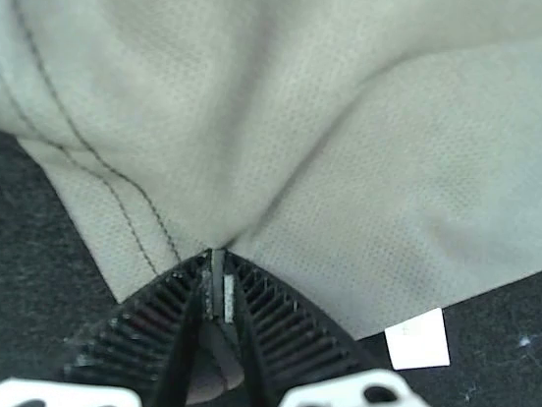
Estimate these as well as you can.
* **camera depth of pixel (26, 230):** 127 mm.
* **the small white tag camera depth:** 160 mm.
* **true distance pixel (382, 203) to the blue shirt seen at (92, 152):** Can't see any blue shirt.
